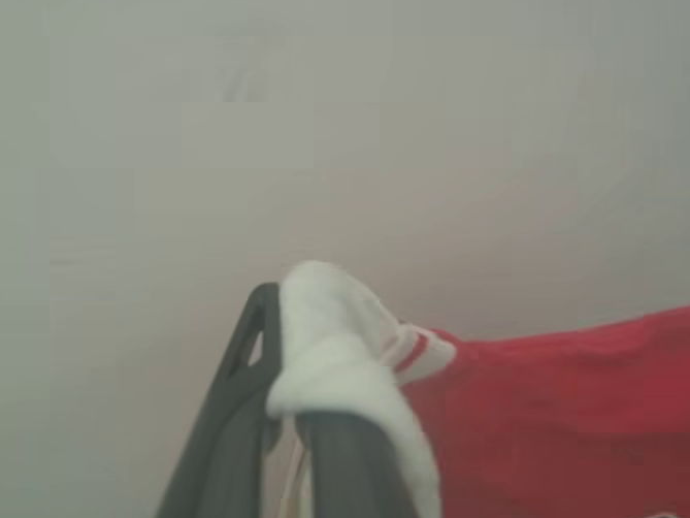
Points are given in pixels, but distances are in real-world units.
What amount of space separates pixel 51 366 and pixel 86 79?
0.625 feet

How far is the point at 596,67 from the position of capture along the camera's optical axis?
0.317 meters

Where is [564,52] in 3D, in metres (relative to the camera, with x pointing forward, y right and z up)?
(0.307, 0.130, 0.123)

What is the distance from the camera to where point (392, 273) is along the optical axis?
34.9 cm

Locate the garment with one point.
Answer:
[633, 398]

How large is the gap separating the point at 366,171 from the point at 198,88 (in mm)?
109

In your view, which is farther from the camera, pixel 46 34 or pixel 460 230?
pixel 460 230

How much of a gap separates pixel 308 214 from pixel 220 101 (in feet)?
0.279

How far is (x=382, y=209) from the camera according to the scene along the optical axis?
326 mm

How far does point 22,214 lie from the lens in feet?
0.918

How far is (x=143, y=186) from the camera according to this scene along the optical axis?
11.31 inches

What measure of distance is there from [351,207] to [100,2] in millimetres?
176

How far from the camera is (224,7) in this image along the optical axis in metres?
0.256

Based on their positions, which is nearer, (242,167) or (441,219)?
(242,167)

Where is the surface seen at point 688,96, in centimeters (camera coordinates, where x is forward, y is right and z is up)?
(33.9, 22.3, 10.6)

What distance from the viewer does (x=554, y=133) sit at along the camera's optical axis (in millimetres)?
329

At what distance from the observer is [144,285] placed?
0.315 meters

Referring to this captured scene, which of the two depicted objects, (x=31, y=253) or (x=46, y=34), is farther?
(x=31, y=253)
